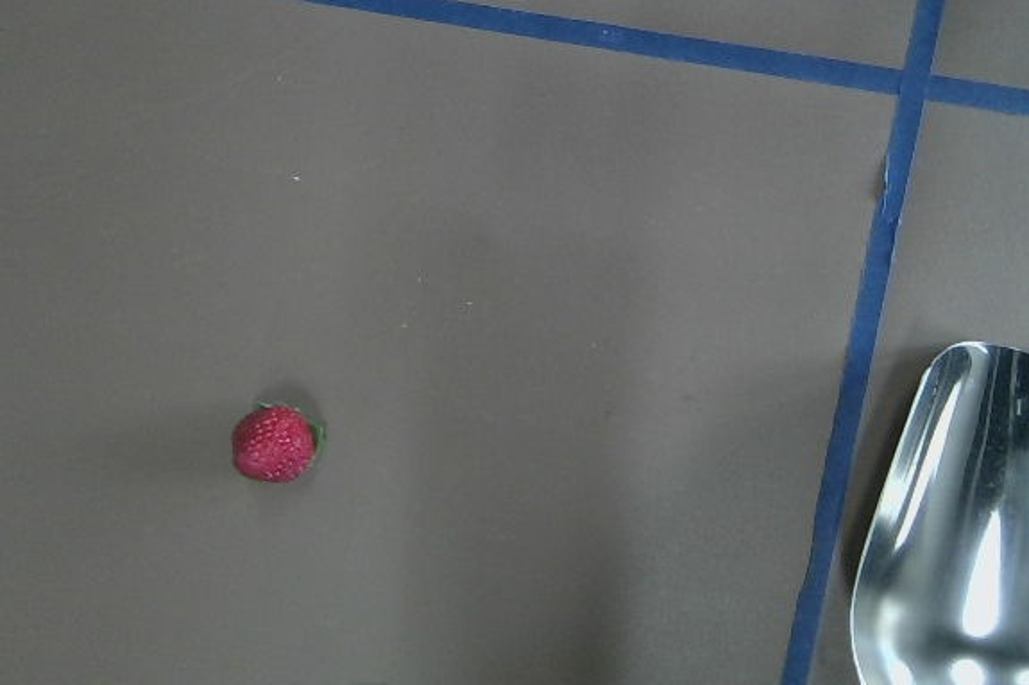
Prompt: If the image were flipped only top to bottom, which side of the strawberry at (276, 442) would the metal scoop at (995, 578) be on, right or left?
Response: right

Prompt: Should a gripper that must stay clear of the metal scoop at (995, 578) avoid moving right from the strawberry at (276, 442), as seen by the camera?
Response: yes

